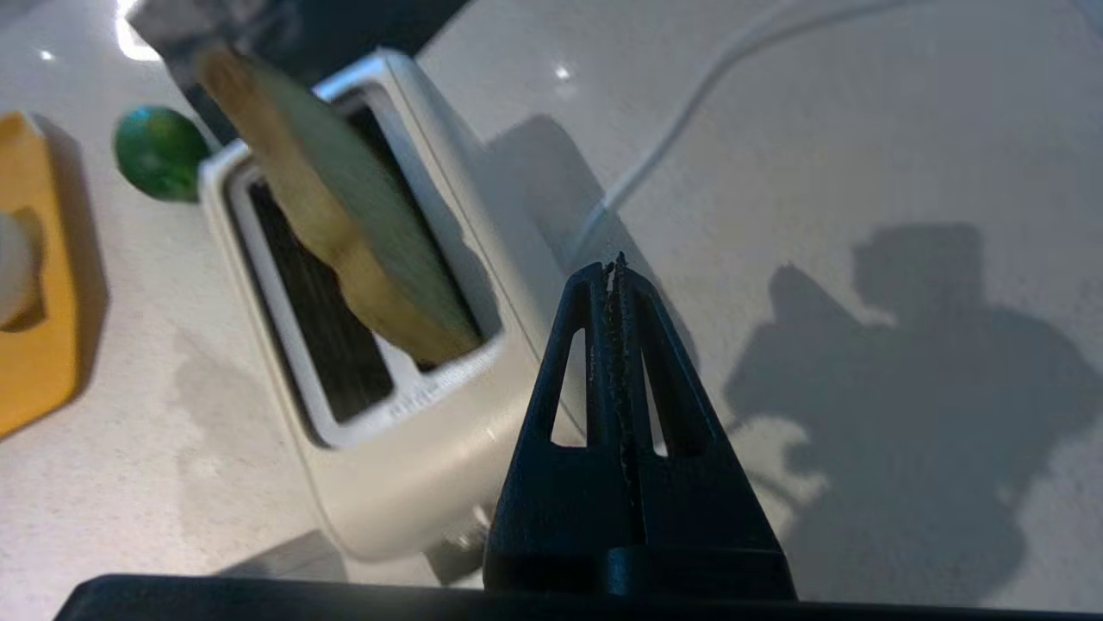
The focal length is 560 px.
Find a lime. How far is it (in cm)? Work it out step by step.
Position in the image: (162, 149)
Edge pixels: (148, 194), (171, 110)
Span in pixels = √((171 - 148)² + (194 - 110)²) = 87 px
Actual span ≈ 7.1 cm
Depth = focal length · actual span / span in pixels = 560 · 7.1 / 87 = 45.7 cm
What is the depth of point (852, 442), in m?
0.336
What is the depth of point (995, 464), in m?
0.319
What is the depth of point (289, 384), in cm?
23.7
